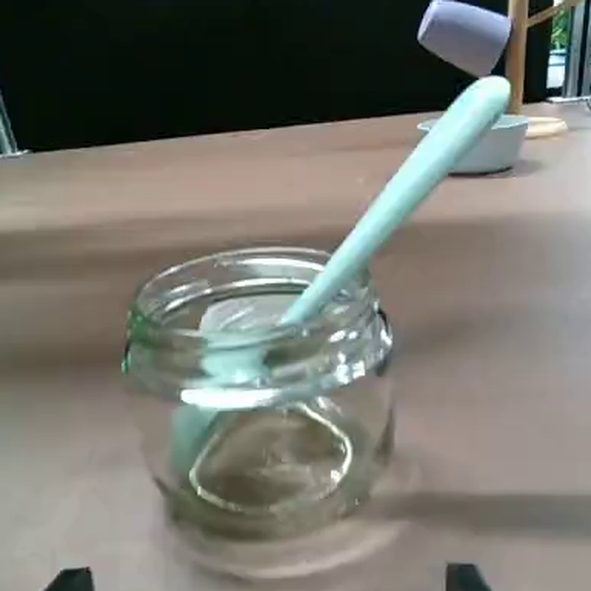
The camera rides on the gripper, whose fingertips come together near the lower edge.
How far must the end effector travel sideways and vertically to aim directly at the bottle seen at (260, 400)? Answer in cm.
left: 0.4 centimeters / up: 4.5 centimeters

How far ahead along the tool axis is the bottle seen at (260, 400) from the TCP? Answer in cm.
approx. 0.8 centimeters

